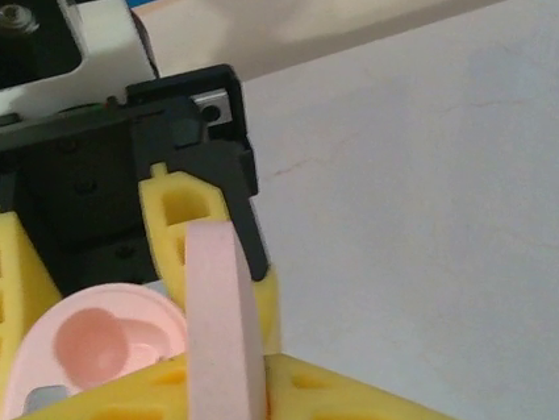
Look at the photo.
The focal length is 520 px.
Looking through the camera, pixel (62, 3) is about 9.7 centimetres away.
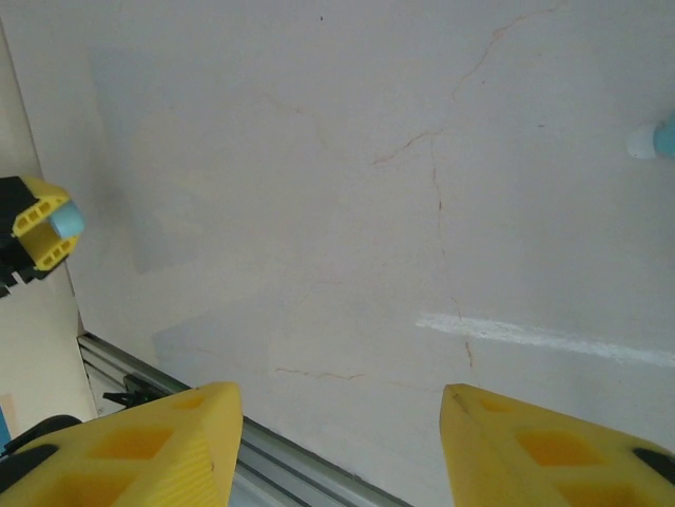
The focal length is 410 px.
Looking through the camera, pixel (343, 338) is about 26.8 centimetres away.
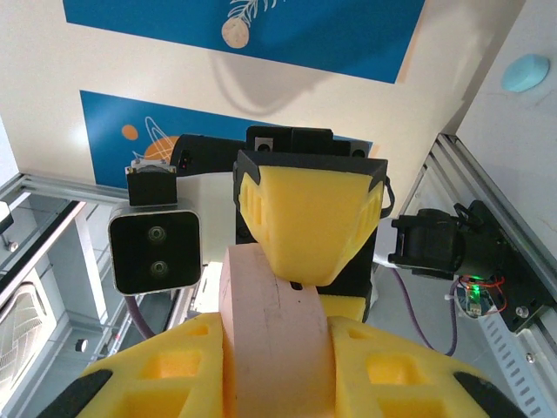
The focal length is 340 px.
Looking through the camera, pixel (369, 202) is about 10.6 centimetres away.
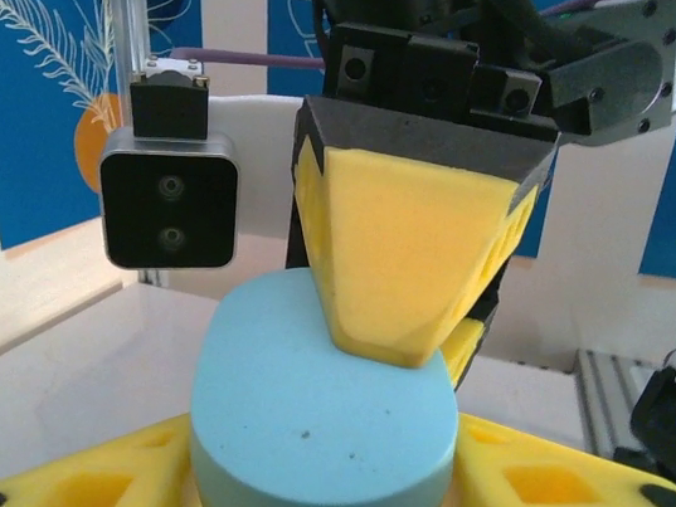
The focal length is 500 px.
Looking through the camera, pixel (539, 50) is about 20.7 centimetres away.
